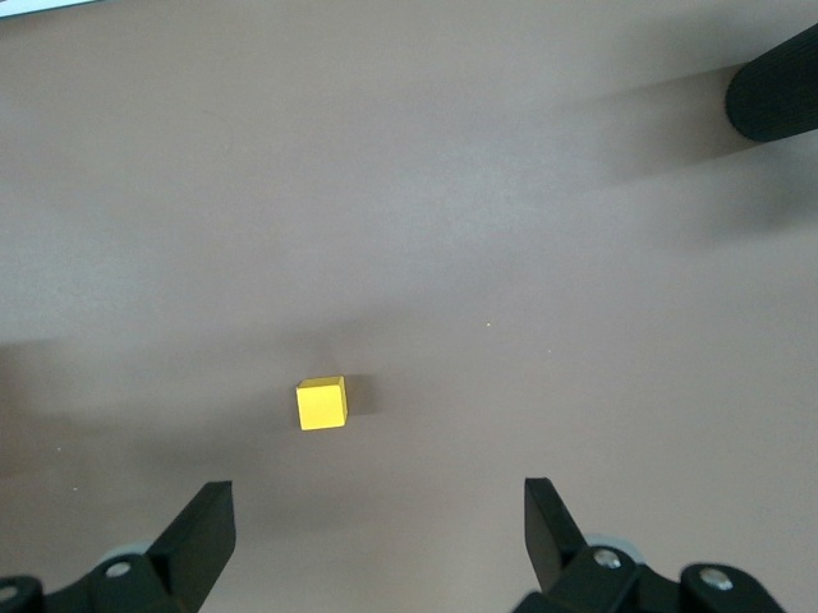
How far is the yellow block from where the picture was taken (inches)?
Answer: 22.1
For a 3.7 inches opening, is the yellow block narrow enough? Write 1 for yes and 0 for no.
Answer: 1
